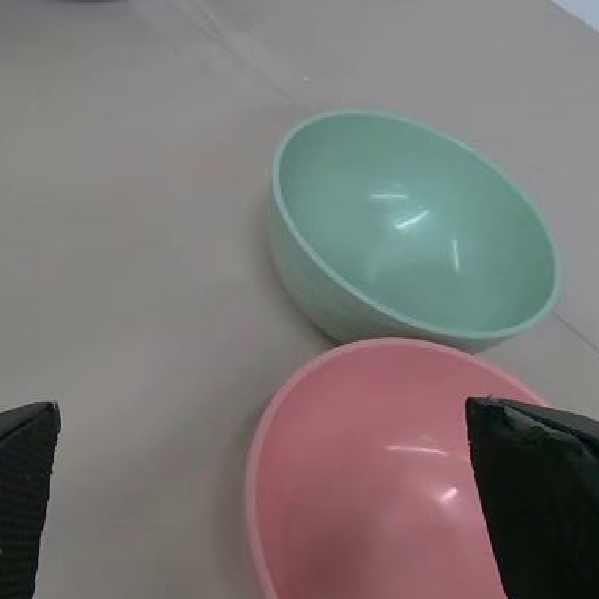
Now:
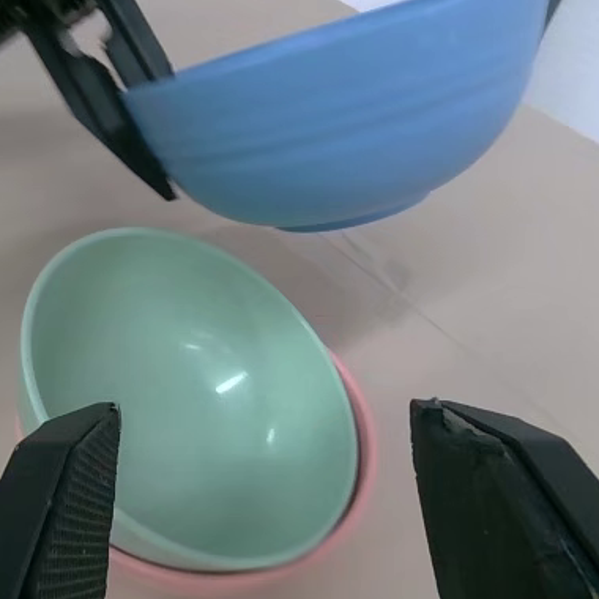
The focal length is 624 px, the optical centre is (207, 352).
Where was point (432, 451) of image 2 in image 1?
on the gripper
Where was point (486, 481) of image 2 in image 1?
on the gripper
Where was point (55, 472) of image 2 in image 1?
on the gripper
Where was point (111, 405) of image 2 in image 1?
on the gripper
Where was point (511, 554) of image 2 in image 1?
on the gripper
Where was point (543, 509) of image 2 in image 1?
on the gripper
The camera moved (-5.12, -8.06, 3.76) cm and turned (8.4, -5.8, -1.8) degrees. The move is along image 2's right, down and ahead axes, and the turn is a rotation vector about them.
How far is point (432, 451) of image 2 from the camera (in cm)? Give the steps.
In image 1: it moves with the camera, so can't triangulate
Depth ≈ 8.9 cm
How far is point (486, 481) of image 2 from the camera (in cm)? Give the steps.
In image 1: it moves with the camera, so can't triangulate
Depth ≈ 7.2 cm
